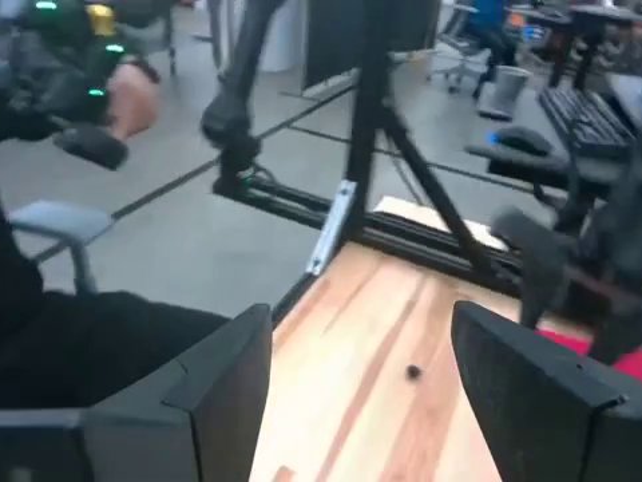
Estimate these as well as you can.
(1) Quick one: fingertip distance to the tiny dark ball?
Solution: approx 43.4 centimeters
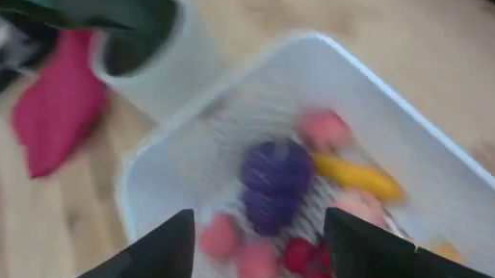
(2) Quick one: fingertip distance to the potted plant?
Solution: approx 17.6 centimeters
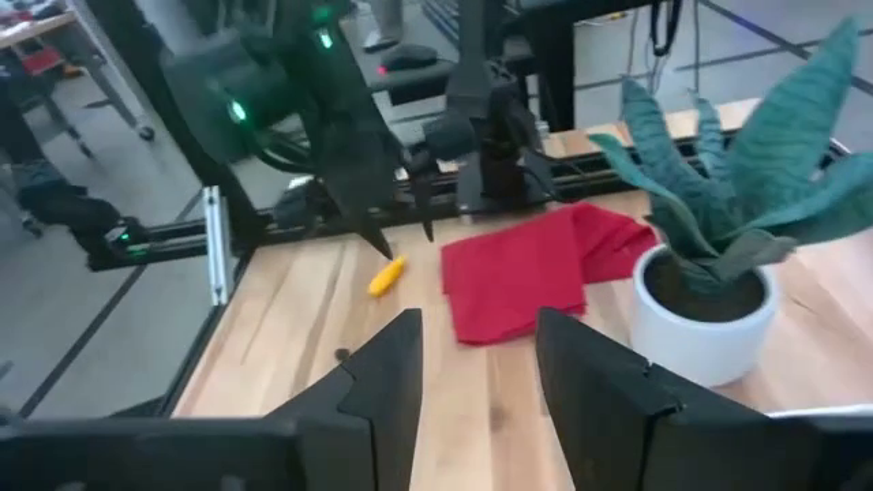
(3) Quick one: fingertip distance to the potted plant?
Solution: approx 29.0 centimeters
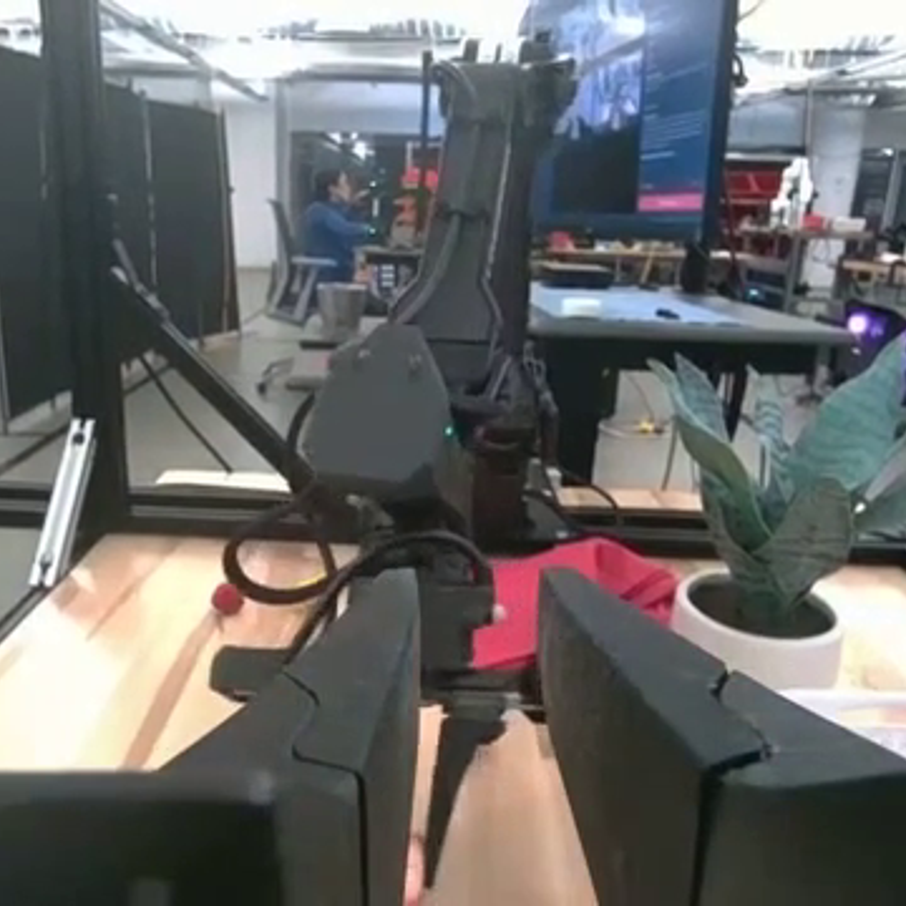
(4) Quick one: fingertip distance to the potted plant at 791,517?
Solution: approx 38.4 centimeters
